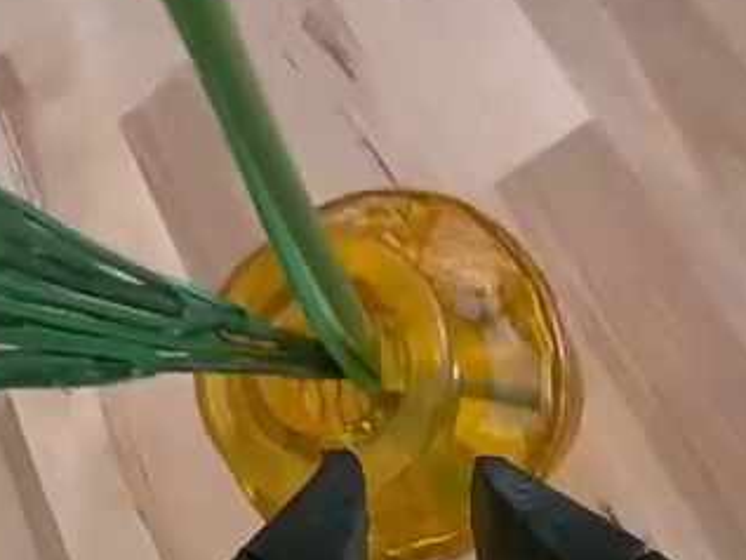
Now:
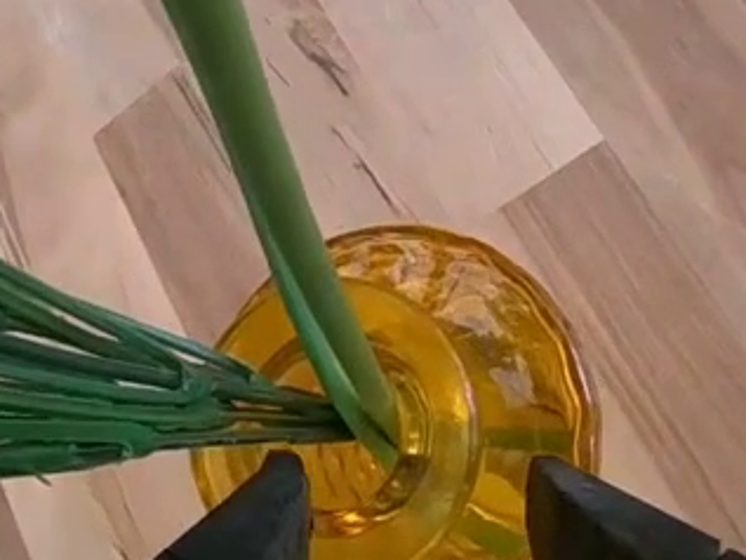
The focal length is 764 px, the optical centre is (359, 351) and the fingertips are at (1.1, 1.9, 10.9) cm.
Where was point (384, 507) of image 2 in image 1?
[369, 433]
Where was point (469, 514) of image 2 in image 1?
[448, 445]
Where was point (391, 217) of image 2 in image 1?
[388, 186]
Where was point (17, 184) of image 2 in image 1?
[47, 165]
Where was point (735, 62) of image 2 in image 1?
[720, 45]
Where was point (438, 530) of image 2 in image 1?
[420, 459]
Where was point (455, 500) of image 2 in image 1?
[435, 434]
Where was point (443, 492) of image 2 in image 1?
[424, 427]
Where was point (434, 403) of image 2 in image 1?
[414, 345]
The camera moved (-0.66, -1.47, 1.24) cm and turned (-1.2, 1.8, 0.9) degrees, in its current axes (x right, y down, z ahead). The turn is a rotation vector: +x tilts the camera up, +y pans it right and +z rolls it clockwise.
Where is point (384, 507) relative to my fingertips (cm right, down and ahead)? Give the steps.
Match in image 1: (369, 433)
Lens distortion: small
Corrected for the turn = (369, 433) rotated by (1.2, -1.8, -0.9) degrees = (346, 417)
Shift in y = 417 - 507 = -90 px
Pixels from centre = 417 - 351 = 66 px
Depth = (focal length * move down - pixels from centre * move ahead) / shift = (764 * (-1.47) - 66 * 1.24) / (-90) = (-1123.08 - 81.84) / (-90) = -1204.92 / (-90) = 13.4 cm
Right of the camera = (x - centre x) * depth / focal length = (384 - 359) * 13.4 / 764 = 0.4 cm
Down from the camera = (y - centre y) * depth / focal length = (507 - 351) * 13.4 / 764 = 2.7 cm
From the fingertips = (right, down, depth) - fingertips = (0.4, 2.7, 13.4) - (1.1, 1.9, 10.9) = (-0.7, 0.8, 2.5) cm
Between the fingers? no
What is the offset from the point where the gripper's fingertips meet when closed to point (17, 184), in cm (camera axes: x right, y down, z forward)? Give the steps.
Match in image 1: (47, 165)
Lens distortion: small
Corrected for the turn = (47, 165) rotated by (1.2, -1.8, -0.9) degrees = (14, 151)
Shift in y = 151 - 184 = -33 px
Pixels from centre = 151 - 351 = -200 px
Depth = (focal length * move down - pixels from centre * move ahead) / shift = (764 * (-1.47) - (-200) * 1.24) / (-33) = (-1123.08 - (-248)) / (-33) = -875.08 / (-33) = 26.5 cm
Right of the camera = (x - centre x) * depth / focal length = (17 - 359) * 26.5 / 764 = -11.9 cm
Down from the camera = (y - centre y) * depth / focal length = (184 - 351) * 26.5 / 764 = -5.8 cm
From the fingertips = (right, down, depth) - fingertips = (-11.9, -5.8, 26.5) - (1.1, 1.9, 10.9) = (-13.0, -7.7, 15.6) cm
Between the fingers? no
